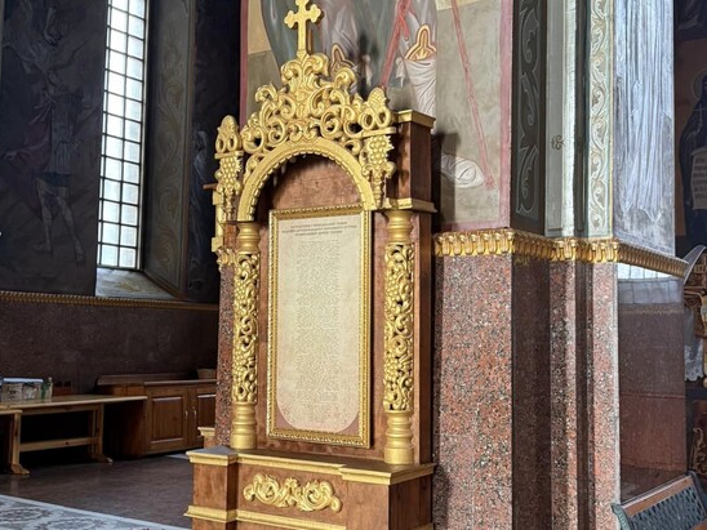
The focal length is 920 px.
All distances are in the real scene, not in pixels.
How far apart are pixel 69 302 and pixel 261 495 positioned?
27.4 ft

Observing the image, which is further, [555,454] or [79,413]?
[79,413]

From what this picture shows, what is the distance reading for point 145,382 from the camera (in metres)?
13.0

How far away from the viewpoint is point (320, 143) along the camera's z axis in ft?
17.0

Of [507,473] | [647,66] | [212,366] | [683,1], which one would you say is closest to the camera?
[507,473]

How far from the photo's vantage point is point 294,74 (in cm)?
533

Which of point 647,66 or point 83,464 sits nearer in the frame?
point 647,66

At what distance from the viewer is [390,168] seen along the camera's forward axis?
16.1 ft

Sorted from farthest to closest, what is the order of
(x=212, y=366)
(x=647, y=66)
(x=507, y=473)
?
(x=212, y=366), (x=647, y=66), (x=507, y=473)

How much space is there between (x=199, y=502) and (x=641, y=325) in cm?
292

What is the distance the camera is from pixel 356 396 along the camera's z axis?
16.7ft

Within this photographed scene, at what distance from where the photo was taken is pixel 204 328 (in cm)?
1502

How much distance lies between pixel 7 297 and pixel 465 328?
338 inches

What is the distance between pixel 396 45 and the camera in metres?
5.46

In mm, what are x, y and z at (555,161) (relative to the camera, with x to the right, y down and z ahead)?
(1187, -607, 5350)

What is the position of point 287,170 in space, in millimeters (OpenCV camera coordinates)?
(-399, -566, 5524)

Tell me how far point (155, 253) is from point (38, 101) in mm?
3221

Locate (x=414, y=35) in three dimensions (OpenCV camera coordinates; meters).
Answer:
(0.36, -1.35, 5.40)

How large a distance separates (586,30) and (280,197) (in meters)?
2.10

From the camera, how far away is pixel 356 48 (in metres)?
5.63

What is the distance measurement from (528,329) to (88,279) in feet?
30.9

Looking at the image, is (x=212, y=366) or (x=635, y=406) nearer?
(x=635, y=406)

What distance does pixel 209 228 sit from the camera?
15442 mm
